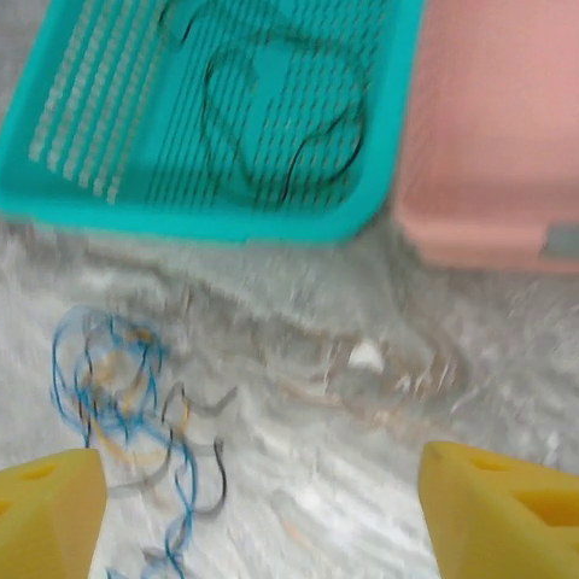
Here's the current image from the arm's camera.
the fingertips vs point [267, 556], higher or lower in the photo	Higher
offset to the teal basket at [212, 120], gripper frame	Left 3.5 cm, then up 3.4 cm, then forward 33.6 cm
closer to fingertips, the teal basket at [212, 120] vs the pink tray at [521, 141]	The pink tray
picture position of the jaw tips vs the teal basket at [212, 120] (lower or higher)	Lower
